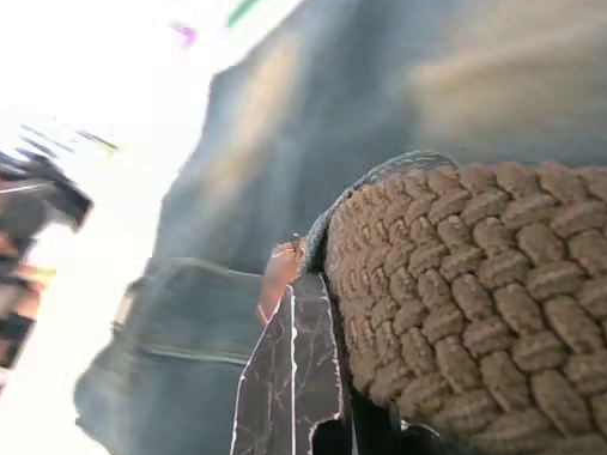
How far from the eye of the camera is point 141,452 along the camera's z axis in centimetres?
23.9

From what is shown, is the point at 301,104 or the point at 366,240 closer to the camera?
the point at 366,240

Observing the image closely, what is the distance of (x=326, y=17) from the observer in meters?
0.327

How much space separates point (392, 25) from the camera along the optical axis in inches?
9.33

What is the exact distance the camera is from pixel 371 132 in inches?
8.20

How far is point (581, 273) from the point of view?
0.054 meters

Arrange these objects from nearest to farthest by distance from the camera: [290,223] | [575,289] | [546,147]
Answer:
1. [575,289]
2. [546,147]
3. [290,223]

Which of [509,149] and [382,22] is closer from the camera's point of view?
[509,149]

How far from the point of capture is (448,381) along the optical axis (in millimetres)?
55

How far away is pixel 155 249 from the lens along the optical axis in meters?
0.381

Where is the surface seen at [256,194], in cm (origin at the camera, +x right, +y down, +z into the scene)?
(-2.8, -1.9, 28.1)

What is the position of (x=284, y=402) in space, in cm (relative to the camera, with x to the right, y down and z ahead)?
(-0.2, 2.2, 6.0)

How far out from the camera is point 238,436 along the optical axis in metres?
0.063

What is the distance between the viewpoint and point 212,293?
0.828 ft

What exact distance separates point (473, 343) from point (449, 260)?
10mm

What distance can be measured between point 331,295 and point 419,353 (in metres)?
0.023

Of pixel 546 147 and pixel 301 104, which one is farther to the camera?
pixel 301 104

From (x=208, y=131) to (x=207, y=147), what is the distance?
0.106 ft

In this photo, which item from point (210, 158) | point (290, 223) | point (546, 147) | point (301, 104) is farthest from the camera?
point (210, 158)

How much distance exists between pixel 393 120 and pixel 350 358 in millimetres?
153

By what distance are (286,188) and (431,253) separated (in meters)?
0.192

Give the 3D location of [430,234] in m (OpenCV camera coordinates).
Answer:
(0.017, 0.001, 0.062)

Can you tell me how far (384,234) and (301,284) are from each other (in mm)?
18
